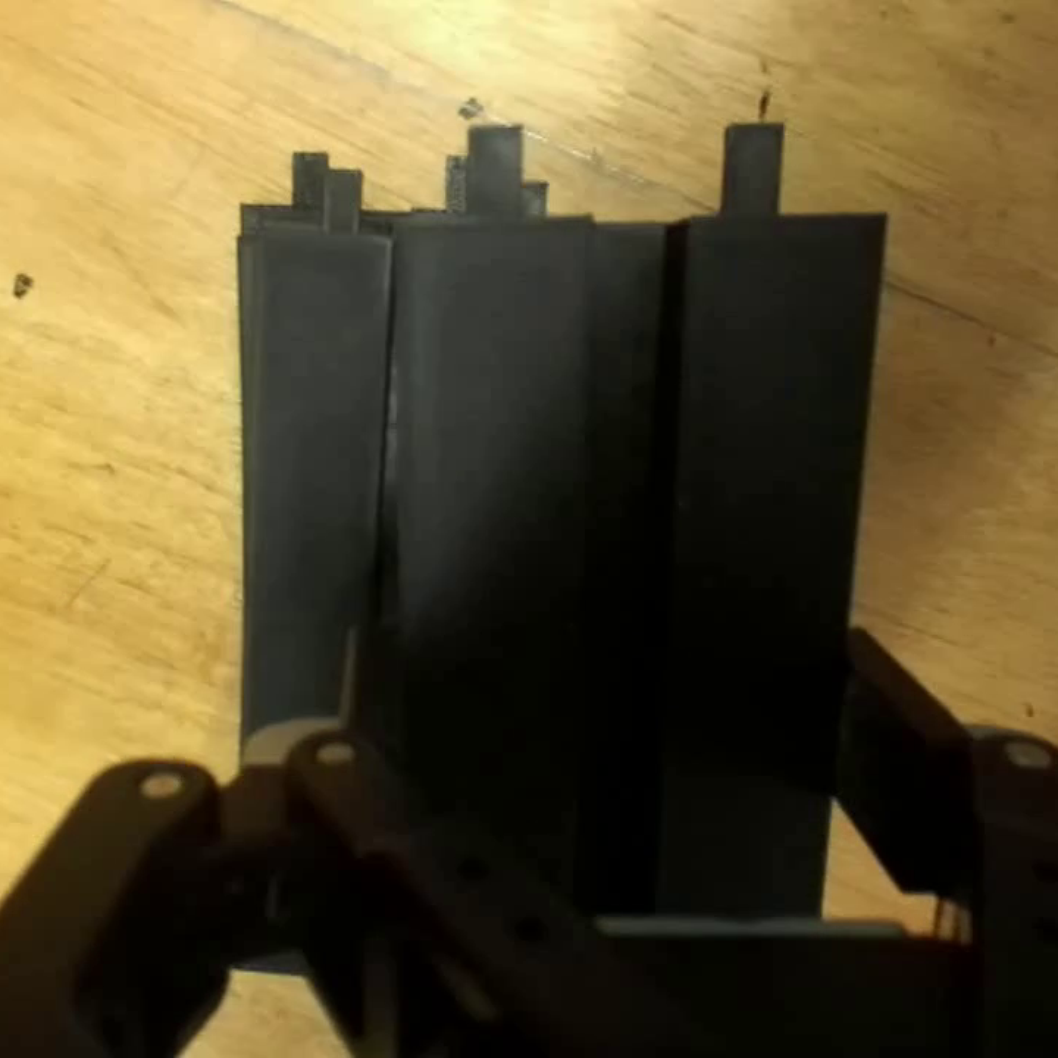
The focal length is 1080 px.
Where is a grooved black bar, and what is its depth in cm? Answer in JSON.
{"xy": [778, 269], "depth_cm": 13.6}
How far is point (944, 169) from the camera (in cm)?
24.0
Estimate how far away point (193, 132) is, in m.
0.247
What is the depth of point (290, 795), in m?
0.119
